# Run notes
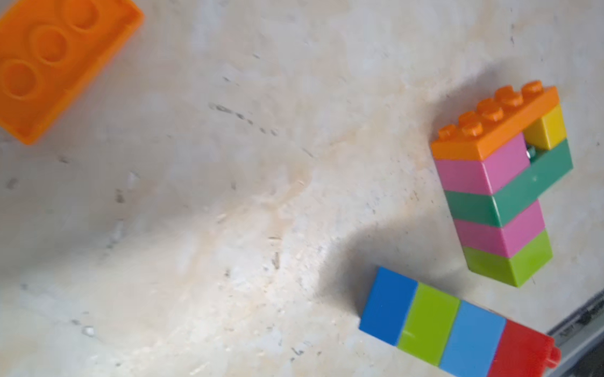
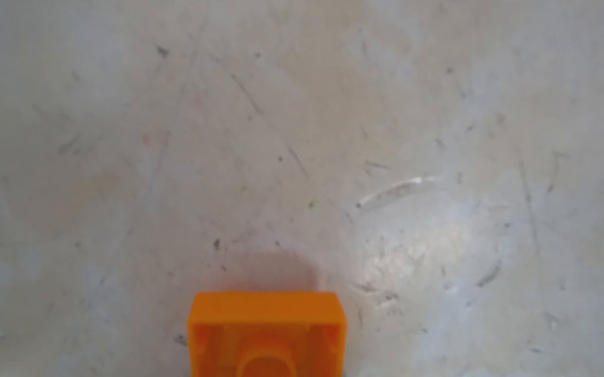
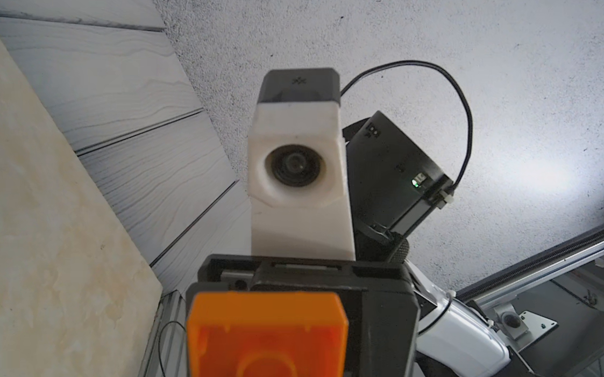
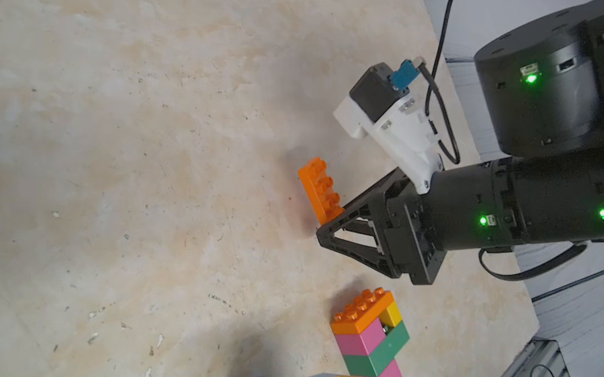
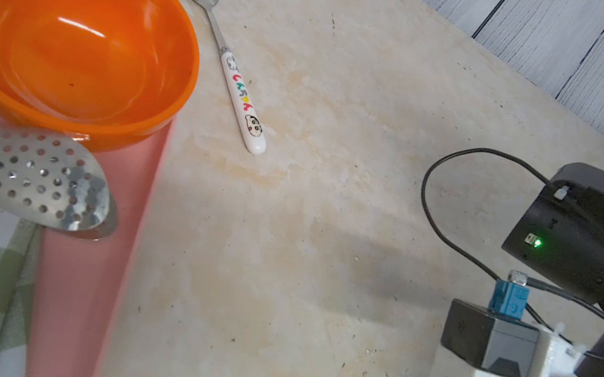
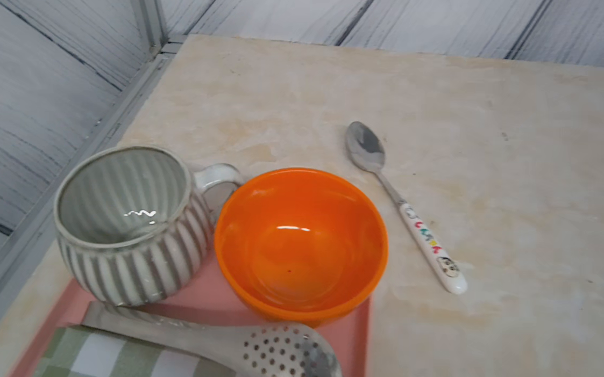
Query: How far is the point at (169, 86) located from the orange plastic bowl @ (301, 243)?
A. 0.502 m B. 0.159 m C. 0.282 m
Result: C
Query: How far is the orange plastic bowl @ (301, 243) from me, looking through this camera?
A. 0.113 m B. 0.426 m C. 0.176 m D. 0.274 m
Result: D
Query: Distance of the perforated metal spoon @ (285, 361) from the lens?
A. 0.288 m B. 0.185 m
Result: B
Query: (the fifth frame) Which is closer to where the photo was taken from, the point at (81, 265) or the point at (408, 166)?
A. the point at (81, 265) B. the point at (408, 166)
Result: A
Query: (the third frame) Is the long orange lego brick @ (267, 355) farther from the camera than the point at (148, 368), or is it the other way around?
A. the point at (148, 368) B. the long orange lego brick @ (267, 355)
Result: A
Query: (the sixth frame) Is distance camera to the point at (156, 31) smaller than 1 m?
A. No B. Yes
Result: B
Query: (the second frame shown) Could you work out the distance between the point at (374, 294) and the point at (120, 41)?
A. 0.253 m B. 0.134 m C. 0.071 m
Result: C
